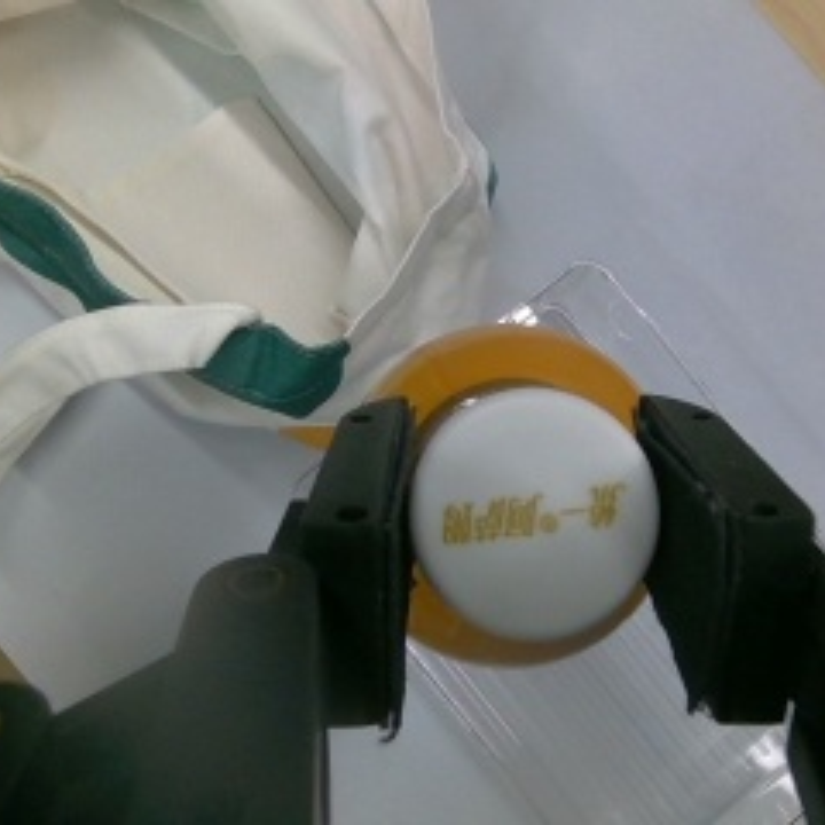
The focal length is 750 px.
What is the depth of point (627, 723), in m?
0.36
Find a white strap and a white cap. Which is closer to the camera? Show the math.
White strap: at (125, 342), depth ≈ 24.1 cm
White cap: at (534, 503), depth ≈ 8.7 cm
Depths: 8.7 < 24.1
Closer to the camera: white cap
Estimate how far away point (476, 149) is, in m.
0.34
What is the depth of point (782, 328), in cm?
38.0
